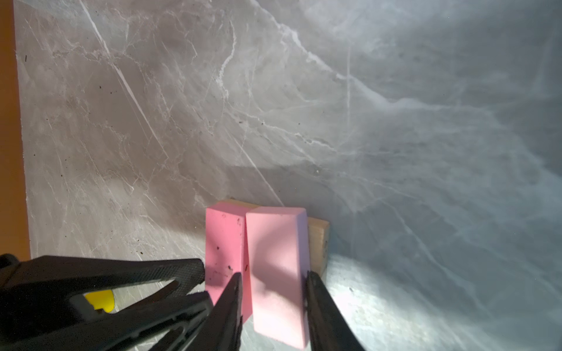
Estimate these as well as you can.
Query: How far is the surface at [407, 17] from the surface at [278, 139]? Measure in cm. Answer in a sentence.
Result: The real-world distance between the surface at [407, 17] and the surface at [278, 139] is approximately 8.4 cm.
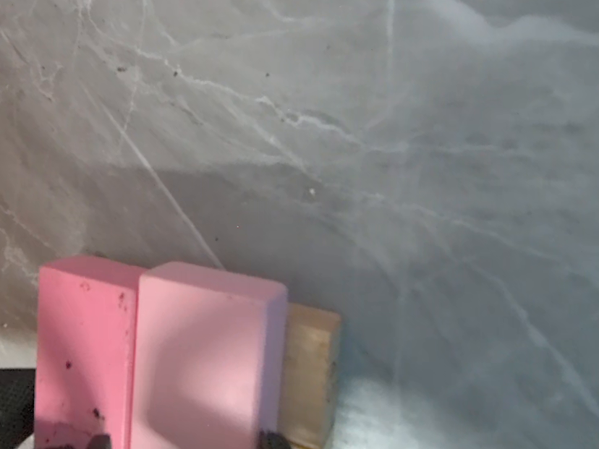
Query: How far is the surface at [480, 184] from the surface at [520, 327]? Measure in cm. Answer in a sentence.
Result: The real-world distance between the surface at [480, 184] and the surface at [520, 327] is approximately 2.8 cm.
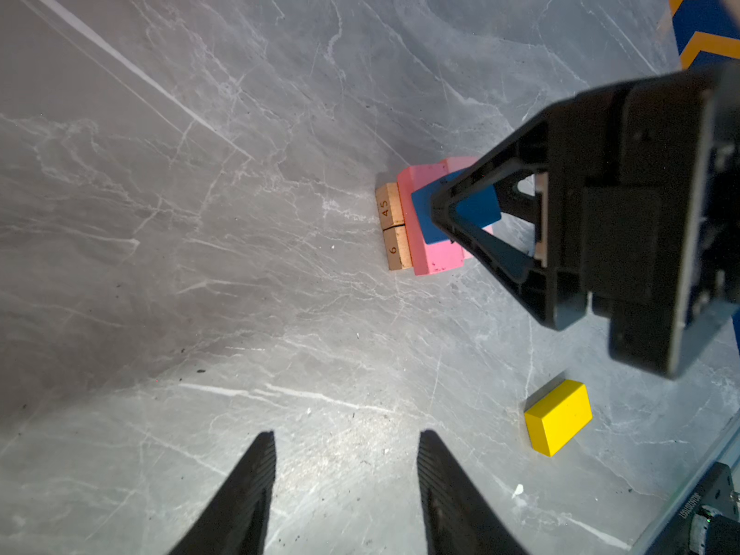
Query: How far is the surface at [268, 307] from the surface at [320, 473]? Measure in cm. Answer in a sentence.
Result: The real-world distance between the surface at [268, 307] and the surface at [320, 473] is approximately 9.2 cm.
